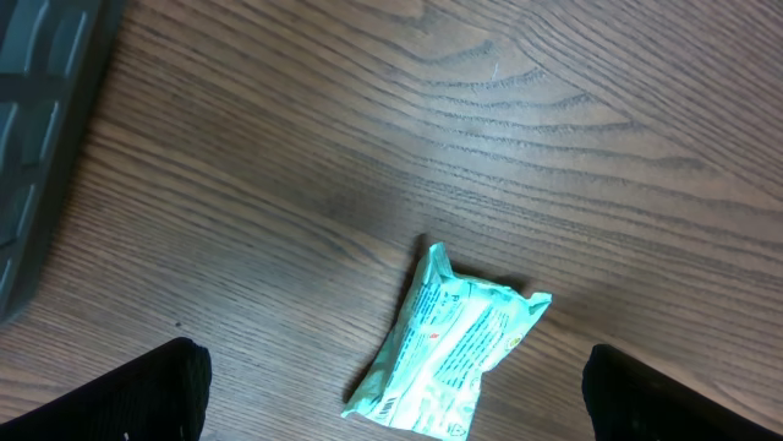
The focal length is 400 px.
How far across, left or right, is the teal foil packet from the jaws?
Right: 4.0 centimeters.
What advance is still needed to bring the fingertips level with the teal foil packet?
9.8 centimeters.
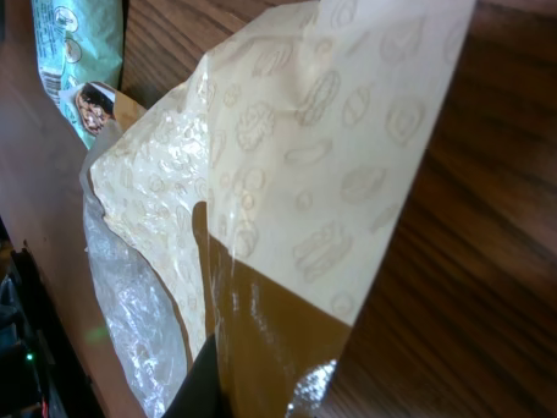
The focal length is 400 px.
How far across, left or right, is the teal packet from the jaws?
Left: 8.7 centimeters.
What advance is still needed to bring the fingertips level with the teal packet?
14.7 centimeters.
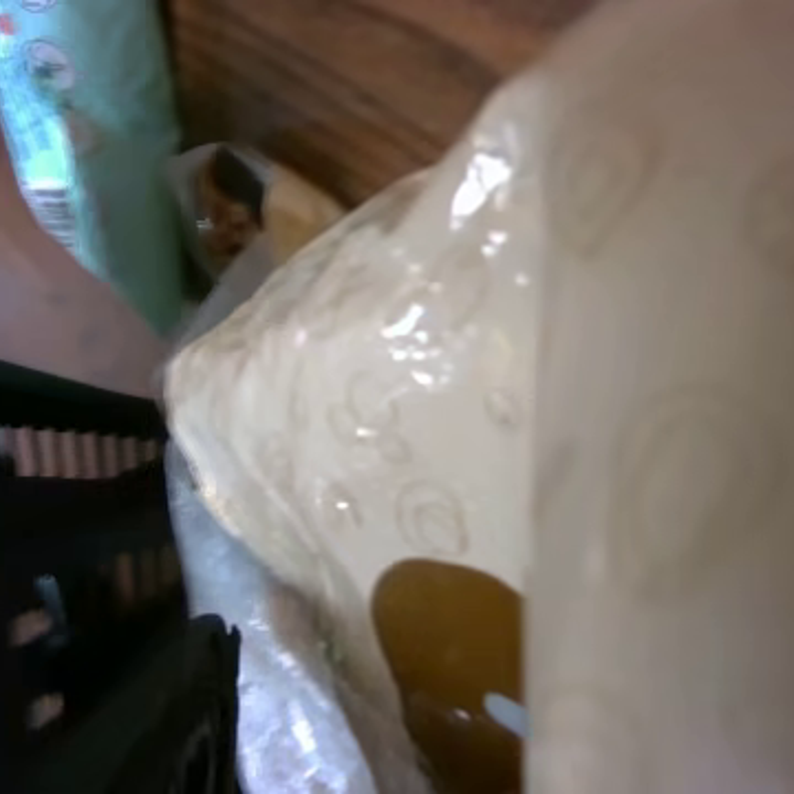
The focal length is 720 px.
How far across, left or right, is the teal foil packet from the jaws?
Left: 8.4 centimeters.
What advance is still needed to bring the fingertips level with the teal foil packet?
11.5 centimeters.
